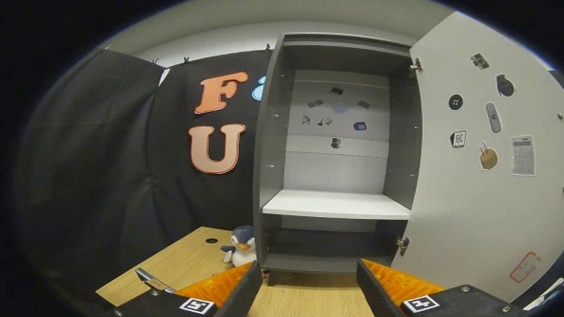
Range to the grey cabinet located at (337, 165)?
That's 734 millimetres.
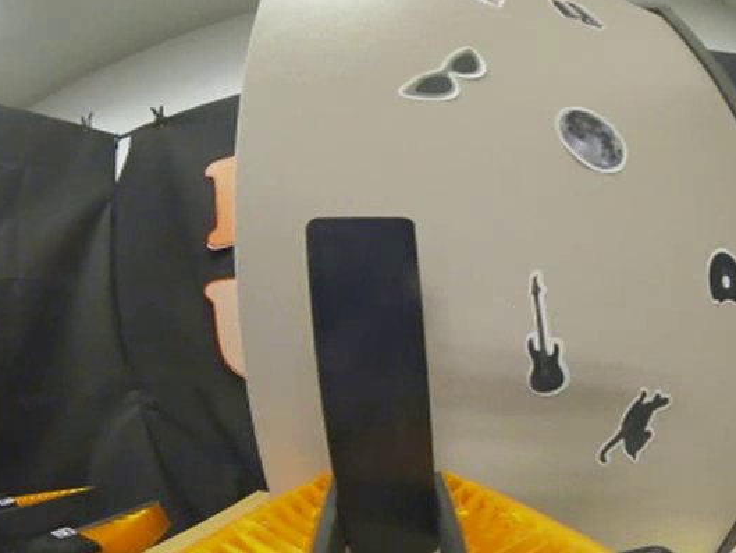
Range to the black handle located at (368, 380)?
That's 124 millimetres.
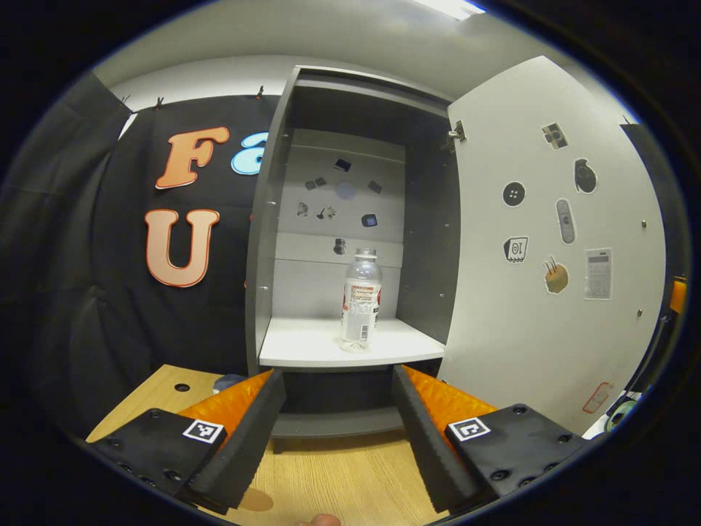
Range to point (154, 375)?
That's 509 millimetres.
